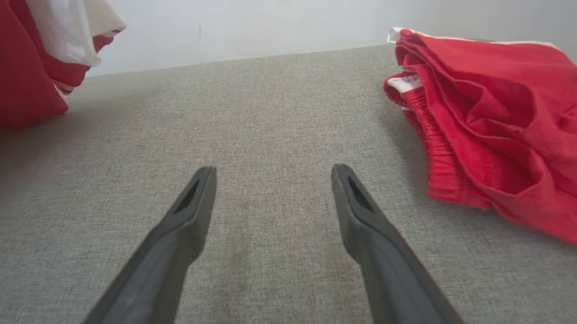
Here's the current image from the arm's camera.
<question>Let me know whether the spot at pixel (484, 10) is farther from the camera than 0.66 m. Write 1 for yes and 0 for no.</question>
<answer>0</answer>
<question>how far away is the spot at pixel (515, 156) from the spot at pixel (323, 95)
Answer in a sentence.</question>
<answer>Going straight from the spot at pixel (323, 95) to the spot at pixel (515, 156) covers 0.158 m.</answer>
<question>Need depth of the spot at pixel (323, 95) from the camera. Answer in a sentence.</question>
<answer>Looking through the camera, the spot at pixel (323, 95) is about 0.256 m away.</answer>
<question>Please tell me the depth of the spot at pixel (515, 156) as seen from the camera. Answer in a sentence.</question>
<answer>The distance from the camera to the spot at pixel (515, 156) is 0.124 m.</answer>
<question>farther from camera: the spot at pixel (237, 29) or the spot at pixel (284, 90)? Answer in a sentence.</question>
<answer>Ranking the spot at pixel (237, 29) and the spot at pixel (284, 90) by depth, the farther comes out as the spot at pixel (237, 29).</answer>
<question>how far away is the spot at pixel (420, 247) from the spot at pixel (237, 29)
Answer in a sentence.</question>
<answer>The spot at pixel (237, 29) and the spot at pixel (420, 247) sit about 0.454 m from each other.</answer>
<question>How far is the spot at pixel (420, 247) from me, looking through this camera? Answer in a sentence.</question>
<answer>From where the picture was taken, the spot at pixel (420, 247) is about 0.145 m away.</answer>
